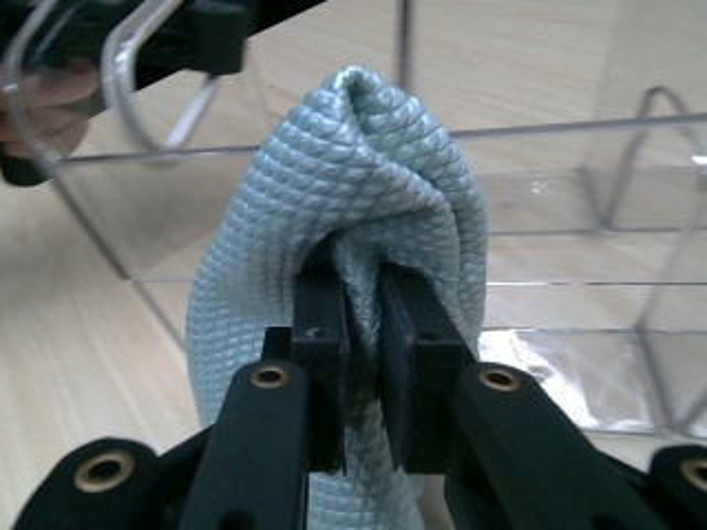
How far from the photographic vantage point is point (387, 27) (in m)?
0.445

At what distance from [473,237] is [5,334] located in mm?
255

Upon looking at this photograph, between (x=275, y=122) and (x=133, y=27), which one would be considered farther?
(x=275, y=122)

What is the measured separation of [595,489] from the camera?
0.051 m

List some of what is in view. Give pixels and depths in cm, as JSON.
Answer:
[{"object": "cloth", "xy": [361, 166], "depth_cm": 8.3}]

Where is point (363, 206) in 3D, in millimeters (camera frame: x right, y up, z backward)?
(2, 11, -88)

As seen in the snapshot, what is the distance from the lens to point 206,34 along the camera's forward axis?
0.168 meters

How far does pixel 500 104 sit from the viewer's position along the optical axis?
326 mm

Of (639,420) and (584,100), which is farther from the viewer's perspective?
(584,100)

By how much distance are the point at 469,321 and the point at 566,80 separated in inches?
11.06

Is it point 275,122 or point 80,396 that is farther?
point 275,122

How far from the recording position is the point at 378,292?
9.6cm

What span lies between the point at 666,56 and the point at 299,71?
0.265m

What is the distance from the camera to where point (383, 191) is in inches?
3.41

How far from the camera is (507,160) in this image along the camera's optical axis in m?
0.282

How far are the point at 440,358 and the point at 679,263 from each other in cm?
19.2

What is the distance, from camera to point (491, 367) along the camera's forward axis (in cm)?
7.2

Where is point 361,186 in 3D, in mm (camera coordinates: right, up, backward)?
(1, 14, -85)
